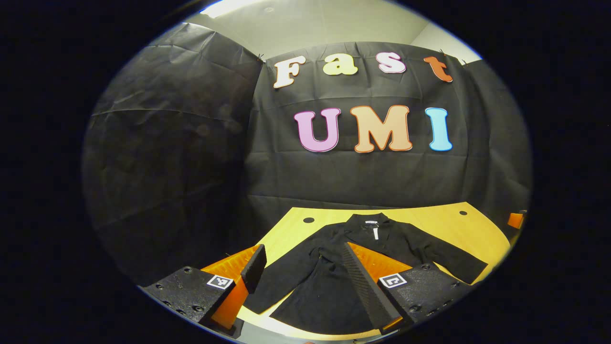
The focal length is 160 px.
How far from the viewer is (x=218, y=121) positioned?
691 millimetres

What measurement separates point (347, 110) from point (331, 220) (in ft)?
2.22

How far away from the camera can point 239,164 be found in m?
0.92

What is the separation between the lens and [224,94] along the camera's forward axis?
0.69 metres

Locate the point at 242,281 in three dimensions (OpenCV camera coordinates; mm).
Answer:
(-43, 82, 71)

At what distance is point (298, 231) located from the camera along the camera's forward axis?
554 millimetres

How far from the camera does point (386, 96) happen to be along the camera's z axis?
2.178 ft

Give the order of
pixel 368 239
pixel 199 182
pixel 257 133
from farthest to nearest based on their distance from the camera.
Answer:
1. pixel 257 133
2. pixel 199 182
3. pixel 368 239

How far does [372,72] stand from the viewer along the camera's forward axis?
66.1 cm

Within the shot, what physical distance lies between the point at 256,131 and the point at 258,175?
0.36 metres

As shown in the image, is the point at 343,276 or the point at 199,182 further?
the point at 199,182

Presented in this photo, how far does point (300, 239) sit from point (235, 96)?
39.49 inches

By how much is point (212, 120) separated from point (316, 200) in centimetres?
81.8

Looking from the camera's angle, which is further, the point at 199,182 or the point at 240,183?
the point at 240,183

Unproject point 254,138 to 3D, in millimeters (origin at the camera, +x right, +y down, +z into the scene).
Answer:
(-367, -289, 1016)

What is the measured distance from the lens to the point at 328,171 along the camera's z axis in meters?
0.90

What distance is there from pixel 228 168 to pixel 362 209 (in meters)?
0.84

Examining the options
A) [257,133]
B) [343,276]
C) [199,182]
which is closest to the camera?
[343,276]

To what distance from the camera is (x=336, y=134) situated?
2.762 ft

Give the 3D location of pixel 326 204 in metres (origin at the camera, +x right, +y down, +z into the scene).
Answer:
(0.131, 0.217, 0.927)

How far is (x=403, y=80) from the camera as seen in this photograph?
58.2 cm

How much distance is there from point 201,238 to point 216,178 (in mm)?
363

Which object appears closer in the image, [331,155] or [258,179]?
[331,155]
